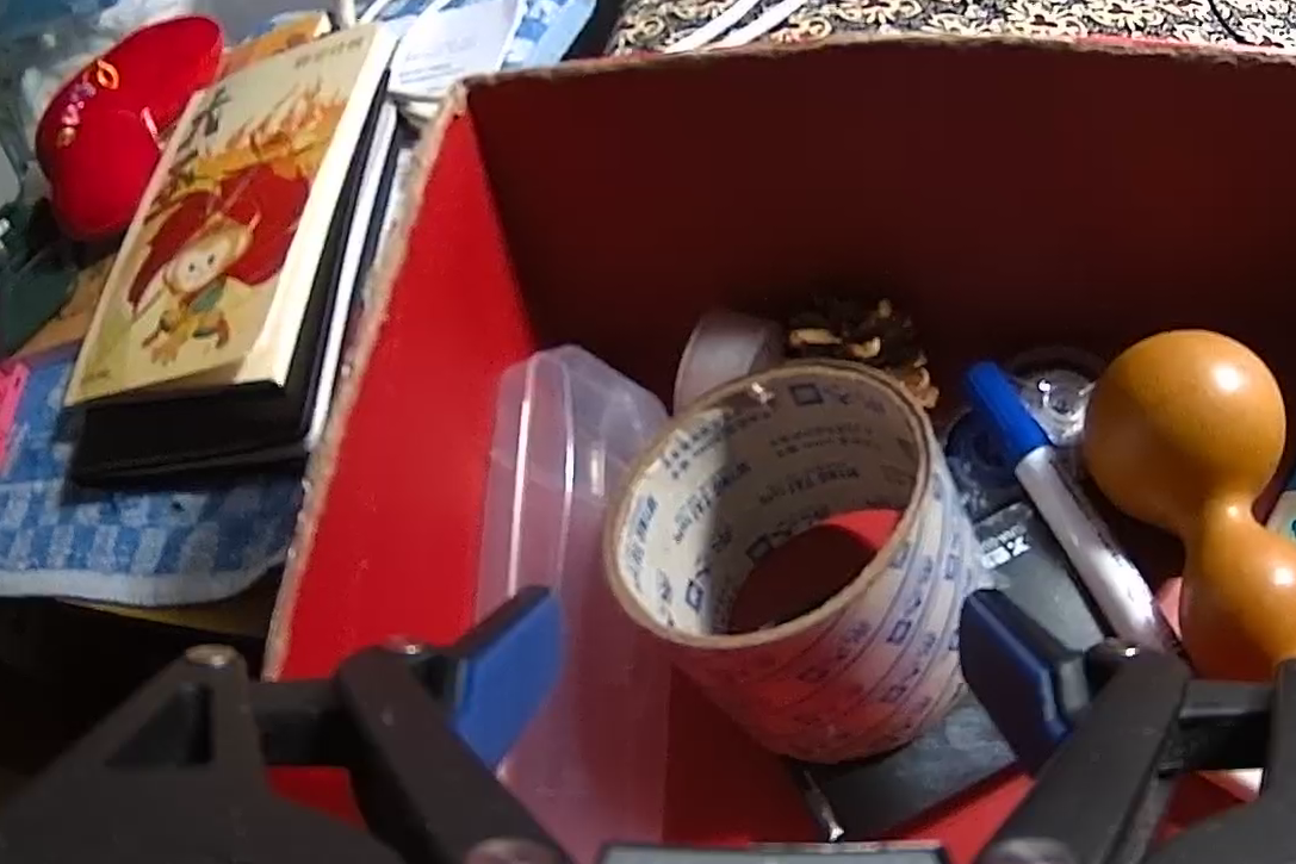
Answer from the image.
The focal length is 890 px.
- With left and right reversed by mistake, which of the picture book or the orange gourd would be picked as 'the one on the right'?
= the picture book
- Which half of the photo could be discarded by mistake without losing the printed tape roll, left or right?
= left
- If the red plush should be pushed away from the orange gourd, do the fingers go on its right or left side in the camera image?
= right
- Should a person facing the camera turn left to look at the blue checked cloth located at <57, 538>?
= no
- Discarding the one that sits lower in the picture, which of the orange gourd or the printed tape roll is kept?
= the orange gourd
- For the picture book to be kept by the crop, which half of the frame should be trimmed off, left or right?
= right
